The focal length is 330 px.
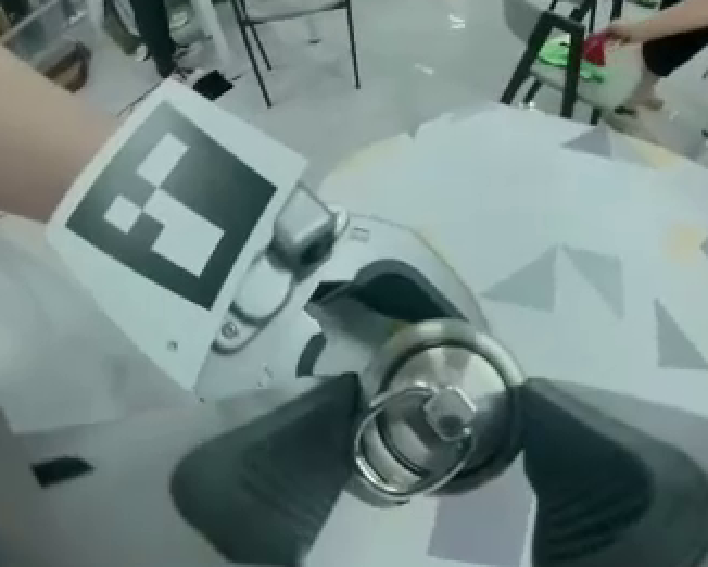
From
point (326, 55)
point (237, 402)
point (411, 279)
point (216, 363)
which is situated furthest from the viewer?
point (326, 55)

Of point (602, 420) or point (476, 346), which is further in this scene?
point (476, 346)

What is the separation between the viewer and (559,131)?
27.4 cm

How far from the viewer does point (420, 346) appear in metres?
0.12

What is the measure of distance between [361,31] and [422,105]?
77.4 centimetres

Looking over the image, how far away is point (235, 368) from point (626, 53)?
1291 mm

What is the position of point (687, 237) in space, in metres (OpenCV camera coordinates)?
(0.309, -0.029, 0.204)

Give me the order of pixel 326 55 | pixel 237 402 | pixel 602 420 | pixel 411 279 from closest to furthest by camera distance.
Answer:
pixel 602 420 → pixel 237 402 → pixel 411 279 → pixel 326 55

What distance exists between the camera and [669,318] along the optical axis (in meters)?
0.19

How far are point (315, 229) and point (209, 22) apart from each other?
178.4 cm

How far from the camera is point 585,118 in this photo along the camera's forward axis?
1.08m

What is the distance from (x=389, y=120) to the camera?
1259 mm

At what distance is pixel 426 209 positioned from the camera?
272 millimetres

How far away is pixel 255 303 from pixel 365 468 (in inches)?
2.77

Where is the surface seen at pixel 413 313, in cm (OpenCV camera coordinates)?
(3.7, 2.0, 20.6)

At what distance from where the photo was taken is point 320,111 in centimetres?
133.6

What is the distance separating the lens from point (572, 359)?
0.20 m

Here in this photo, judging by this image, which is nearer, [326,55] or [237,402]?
[237,402]

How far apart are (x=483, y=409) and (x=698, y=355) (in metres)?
0.24

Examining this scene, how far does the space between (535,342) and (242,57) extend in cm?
200.0

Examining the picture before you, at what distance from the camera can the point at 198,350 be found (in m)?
0.10

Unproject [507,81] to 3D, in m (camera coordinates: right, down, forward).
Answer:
(0.702, -0.970, 1.249)

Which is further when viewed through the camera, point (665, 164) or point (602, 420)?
point (665, 164)
